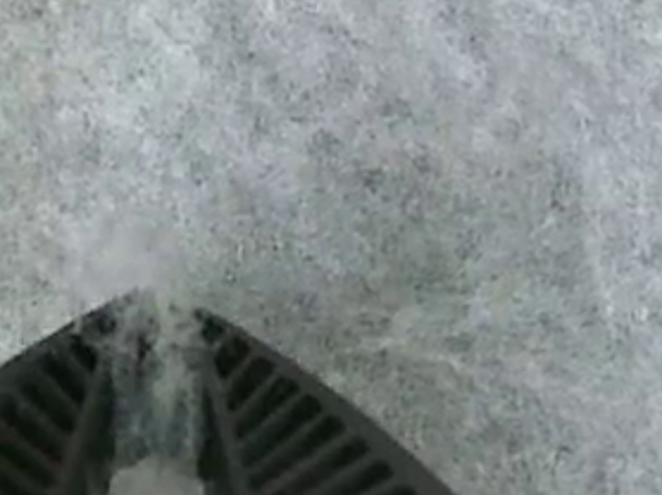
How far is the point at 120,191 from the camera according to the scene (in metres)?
0.167

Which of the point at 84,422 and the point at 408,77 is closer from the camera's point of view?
the point at 84,422

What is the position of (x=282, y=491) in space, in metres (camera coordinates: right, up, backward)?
(-0.005, -0.024, -0.107)

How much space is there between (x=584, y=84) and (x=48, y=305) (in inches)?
4.48

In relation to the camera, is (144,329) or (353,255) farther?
(353,255)

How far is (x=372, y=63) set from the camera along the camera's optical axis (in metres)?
0.192

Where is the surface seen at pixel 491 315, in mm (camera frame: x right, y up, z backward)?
(28, -12, -192)

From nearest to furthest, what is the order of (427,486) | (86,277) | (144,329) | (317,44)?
(427,486) < (144,329) < (86,277) < (317,44)

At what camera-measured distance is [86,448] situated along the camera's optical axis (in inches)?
4.38

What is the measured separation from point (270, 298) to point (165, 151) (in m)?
0.029

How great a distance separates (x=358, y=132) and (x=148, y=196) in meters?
0.041

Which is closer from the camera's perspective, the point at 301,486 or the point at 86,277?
the point at 301,486

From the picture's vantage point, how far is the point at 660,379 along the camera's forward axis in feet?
0.672

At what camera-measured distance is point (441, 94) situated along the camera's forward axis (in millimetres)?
197

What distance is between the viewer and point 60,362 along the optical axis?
124mm

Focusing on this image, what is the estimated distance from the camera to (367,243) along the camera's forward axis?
7.25 inches

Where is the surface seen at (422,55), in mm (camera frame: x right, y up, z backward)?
(17, 35, -197)

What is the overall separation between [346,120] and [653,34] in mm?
76

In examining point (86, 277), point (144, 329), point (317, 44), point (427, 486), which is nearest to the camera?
point (427, 486)

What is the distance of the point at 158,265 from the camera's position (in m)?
0.167

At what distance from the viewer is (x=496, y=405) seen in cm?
18.9
